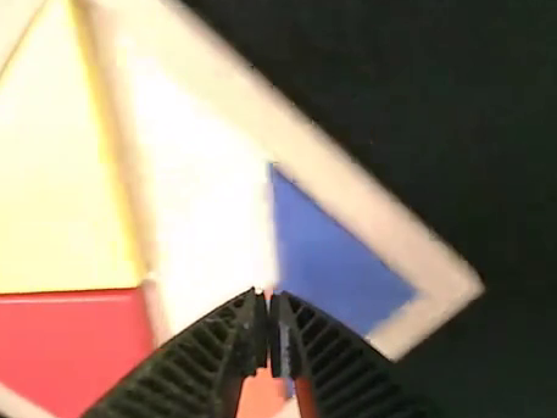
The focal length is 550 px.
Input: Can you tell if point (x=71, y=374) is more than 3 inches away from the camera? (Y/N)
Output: Y
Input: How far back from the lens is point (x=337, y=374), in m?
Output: About 0.101 meters from the camera.
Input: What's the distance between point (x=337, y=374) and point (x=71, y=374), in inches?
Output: Approximately 3.4 inches.
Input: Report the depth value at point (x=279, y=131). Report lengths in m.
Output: I'd say 0.128 meters.
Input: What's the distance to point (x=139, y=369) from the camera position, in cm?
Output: Its depth is about 10.1 centimeters.
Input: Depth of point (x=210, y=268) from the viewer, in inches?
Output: Close to 5.7 inches.
